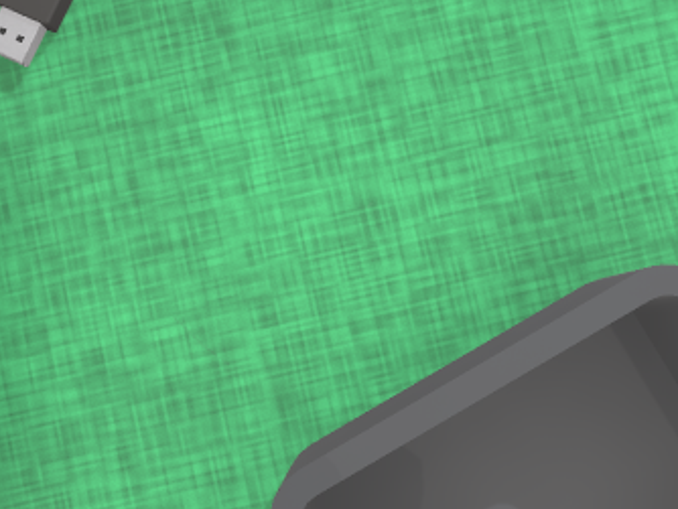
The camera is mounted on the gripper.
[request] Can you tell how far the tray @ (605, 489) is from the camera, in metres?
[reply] ~0.204 m
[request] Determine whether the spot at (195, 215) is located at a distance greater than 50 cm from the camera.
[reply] No
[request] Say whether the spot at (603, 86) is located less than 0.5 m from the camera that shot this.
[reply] Yes
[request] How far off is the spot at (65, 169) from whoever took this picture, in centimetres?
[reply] ~22.0 cm
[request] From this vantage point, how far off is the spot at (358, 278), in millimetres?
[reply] ~214 mm
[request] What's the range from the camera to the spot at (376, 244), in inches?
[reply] ~8.5 in
